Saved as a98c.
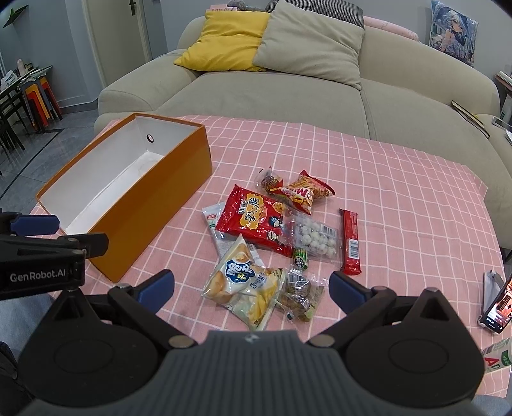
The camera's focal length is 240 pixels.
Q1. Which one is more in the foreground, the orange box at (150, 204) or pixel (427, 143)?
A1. The orange box at (150, 204)

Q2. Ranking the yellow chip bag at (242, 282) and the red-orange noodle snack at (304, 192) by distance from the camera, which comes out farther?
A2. The red-orange noodle snack

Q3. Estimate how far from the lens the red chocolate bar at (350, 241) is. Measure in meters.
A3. ~0.361 meters

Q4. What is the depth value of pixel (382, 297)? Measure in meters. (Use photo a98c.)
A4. ~0.079 meters

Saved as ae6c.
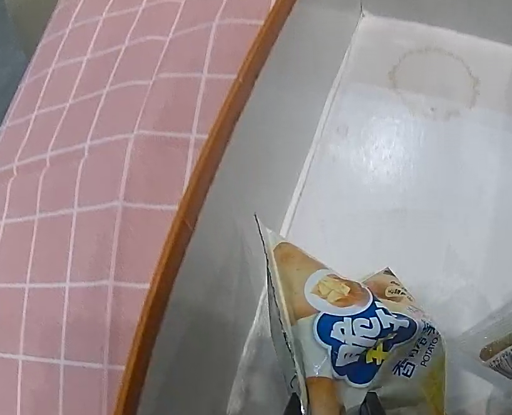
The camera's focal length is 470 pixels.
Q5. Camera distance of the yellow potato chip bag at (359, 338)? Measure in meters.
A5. ~0.128 meters

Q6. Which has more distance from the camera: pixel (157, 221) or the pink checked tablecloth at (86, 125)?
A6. The pink checked tablecloth at (86, 125)

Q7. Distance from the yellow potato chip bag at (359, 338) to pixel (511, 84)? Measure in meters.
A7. ~0.226 meters

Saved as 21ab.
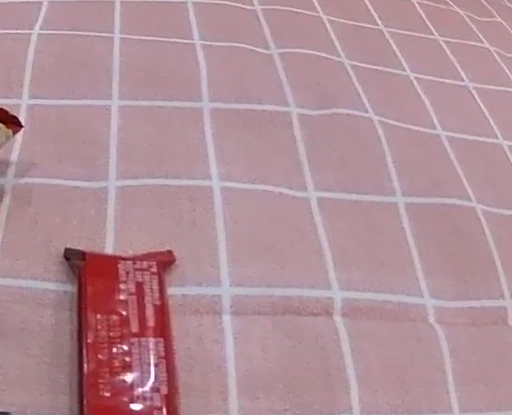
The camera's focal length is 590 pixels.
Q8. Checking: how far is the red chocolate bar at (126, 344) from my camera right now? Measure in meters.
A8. ~0.159 meters

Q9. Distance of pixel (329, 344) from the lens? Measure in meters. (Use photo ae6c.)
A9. ~0.125 meters

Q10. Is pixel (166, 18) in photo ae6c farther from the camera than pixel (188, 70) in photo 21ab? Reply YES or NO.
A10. YES

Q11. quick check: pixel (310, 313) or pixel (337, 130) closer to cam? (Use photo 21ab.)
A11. Pixel (310, 313)

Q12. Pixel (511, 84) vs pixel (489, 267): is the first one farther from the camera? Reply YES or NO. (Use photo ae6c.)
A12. YES

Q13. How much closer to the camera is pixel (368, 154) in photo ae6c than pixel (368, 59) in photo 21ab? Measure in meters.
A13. 0.046 meters

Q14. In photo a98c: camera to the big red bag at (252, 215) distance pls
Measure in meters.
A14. ~0.366 meters

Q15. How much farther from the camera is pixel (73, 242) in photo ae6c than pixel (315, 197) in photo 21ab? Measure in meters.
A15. 0.050 meters

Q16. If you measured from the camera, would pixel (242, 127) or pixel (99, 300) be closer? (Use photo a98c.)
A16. Pixel (99, 300)

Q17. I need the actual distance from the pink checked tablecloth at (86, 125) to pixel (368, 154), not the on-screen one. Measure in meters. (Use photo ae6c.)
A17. ~0.196 meters

